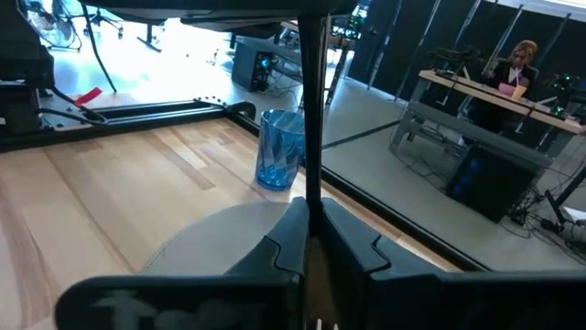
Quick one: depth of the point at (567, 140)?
2242 mm
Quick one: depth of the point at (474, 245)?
1990 mm
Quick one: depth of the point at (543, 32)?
3653 mm
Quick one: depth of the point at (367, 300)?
62 mm
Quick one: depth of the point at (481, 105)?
2663 mm
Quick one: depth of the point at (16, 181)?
365 mm
